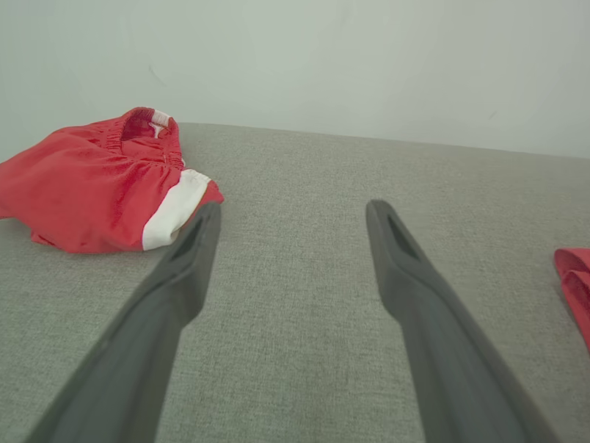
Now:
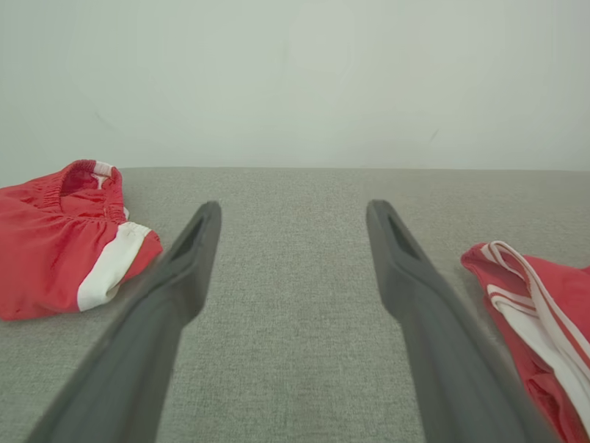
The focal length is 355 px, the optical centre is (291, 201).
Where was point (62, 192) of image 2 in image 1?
[122, 137]
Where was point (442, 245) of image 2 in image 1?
[507, 224]
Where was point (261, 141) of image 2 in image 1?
[311, 106]
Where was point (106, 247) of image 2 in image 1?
[170, 190]
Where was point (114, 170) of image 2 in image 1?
[171, 121]
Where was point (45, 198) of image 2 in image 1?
[107, 141]
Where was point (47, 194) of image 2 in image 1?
[109, 137]
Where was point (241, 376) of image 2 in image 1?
[300, 329]
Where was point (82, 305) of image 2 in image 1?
[146, 245]
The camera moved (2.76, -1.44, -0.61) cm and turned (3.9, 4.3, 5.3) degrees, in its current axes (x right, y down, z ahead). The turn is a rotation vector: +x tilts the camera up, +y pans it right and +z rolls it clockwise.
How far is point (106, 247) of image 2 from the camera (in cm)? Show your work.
In image 1: (170, 190)
Lens distortion: small
With the camera's turn undone = (170, 190) rotated by (-3.9, -4.3, -5.3) degrees = (140, 227)
Disparity in x = 140 − 106 = 34 px
Pixels from centre = 140 − 291 = -151 px
Depth = (focal length × move right − pixels from centre × move ahead) / disparity = (355 × 2.76 − (-151) × (-0.61)) / 34 = (979.8 − 92.11) / 34 = 887.69 / 34 = 26.1 cm
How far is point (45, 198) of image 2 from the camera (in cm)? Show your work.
In image 1: (107, 141)
Lens distortion: too large to triangulate
Depth ≈ 32.5 cm
